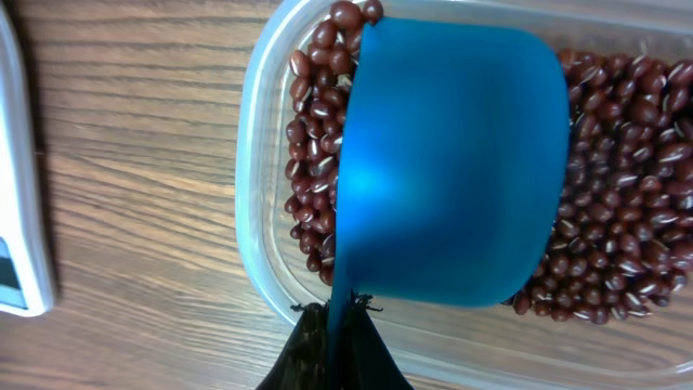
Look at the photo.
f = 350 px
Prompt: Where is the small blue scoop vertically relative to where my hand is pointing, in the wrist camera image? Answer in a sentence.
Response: Shift 4.2 cm up to line up.

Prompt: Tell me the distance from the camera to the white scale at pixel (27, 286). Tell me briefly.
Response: Around 20.4 cm.

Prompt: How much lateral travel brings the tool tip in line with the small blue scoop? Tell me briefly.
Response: Close to 3.2 cm right.

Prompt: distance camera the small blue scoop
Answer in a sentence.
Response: The small blue scoop sits about 9.9 cm away.

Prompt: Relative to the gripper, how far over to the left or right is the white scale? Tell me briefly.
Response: 18.6 cm left, more or less.

